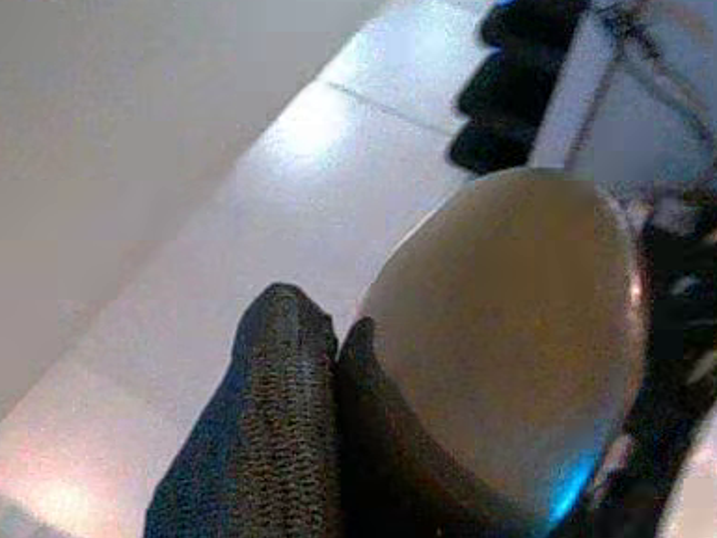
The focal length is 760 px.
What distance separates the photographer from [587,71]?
0.678 metres

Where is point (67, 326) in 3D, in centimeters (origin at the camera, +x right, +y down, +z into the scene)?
(-36.2, 7.1, 90.3)

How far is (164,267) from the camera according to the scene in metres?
0.948

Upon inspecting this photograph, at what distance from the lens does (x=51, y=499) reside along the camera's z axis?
792 mm

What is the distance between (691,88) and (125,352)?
2.161 ft

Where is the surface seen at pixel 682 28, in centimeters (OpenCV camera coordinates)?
(25.4, -19.0, 60.8)

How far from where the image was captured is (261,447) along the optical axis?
66 mm

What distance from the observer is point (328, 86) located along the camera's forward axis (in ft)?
3.658

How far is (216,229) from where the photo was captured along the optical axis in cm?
97.7

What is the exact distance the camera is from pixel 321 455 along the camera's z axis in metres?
0.066

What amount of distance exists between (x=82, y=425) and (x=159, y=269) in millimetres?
218

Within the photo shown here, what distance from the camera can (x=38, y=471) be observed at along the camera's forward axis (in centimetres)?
81.0

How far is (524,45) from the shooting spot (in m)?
0.794

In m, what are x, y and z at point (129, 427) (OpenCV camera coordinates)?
(-0.264, 0.181, 0.840)

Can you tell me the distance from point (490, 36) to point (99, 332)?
0.570 meters
